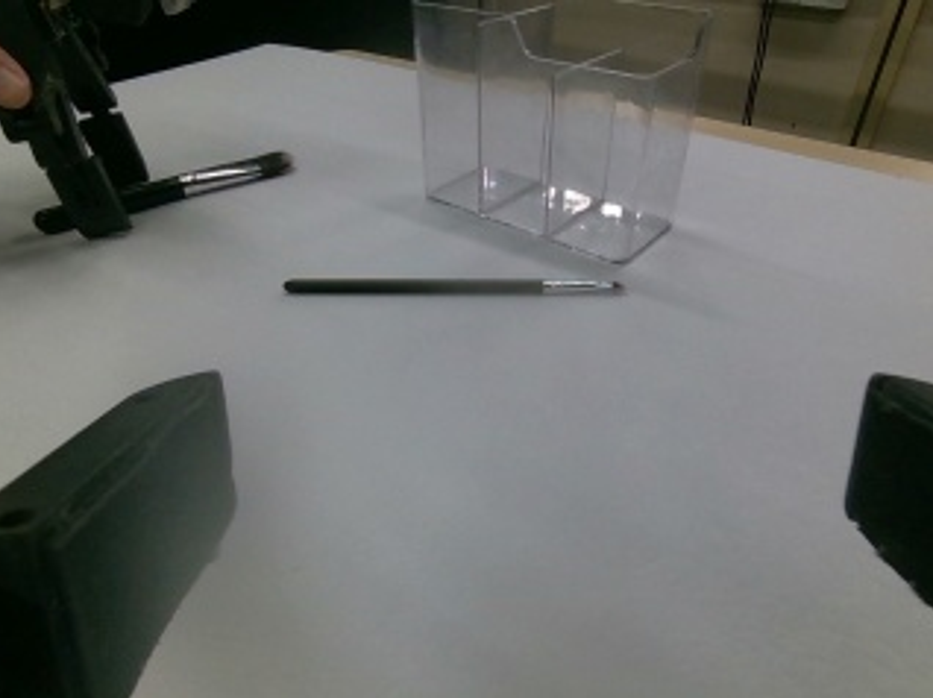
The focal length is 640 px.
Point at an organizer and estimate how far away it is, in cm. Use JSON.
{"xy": [555, 80], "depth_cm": 26.6}
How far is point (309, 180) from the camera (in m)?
0.382
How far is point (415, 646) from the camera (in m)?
0.155
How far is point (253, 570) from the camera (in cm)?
17.3
